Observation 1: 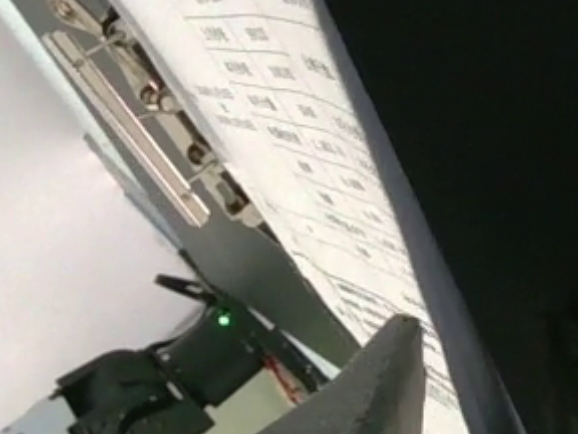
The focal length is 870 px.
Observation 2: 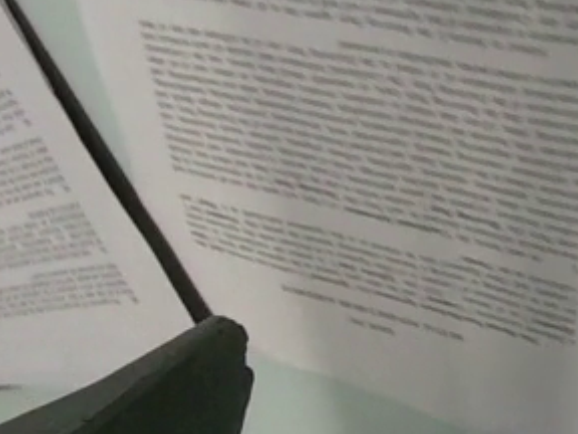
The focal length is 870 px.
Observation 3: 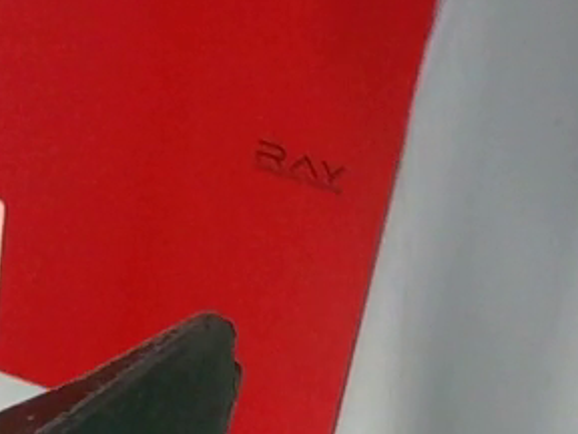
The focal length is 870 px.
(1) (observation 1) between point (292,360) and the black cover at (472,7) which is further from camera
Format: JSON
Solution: {"value": "point (292,360)"}
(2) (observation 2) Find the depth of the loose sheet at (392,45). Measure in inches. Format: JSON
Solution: {"value_in": 10.0}
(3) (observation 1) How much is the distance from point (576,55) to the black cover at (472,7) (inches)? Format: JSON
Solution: {"value_in": 0.5}
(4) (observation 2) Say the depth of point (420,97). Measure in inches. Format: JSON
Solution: {"value_in": 10.1}
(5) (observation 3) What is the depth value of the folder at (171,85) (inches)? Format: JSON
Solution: {"value_in": 16.0}
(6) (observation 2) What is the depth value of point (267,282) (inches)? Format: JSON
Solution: {"value_in": 13.5}
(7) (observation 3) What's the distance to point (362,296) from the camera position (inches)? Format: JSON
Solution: {"value_in": 15.3}
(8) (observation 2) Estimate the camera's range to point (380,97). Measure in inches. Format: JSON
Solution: {"value_in": 10.5}
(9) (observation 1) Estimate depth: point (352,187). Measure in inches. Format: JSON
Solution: {"value_in": 7.7}
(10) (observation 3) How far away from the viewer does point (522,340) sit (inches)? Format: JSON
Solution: {"value_in": 14.2}
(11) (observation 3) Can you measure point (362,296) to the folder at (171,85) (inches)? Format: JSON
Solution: {"value_in": 5.0}
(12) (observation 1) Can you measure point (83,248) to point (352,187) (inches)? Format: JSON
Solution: {"value_in": 32.7}
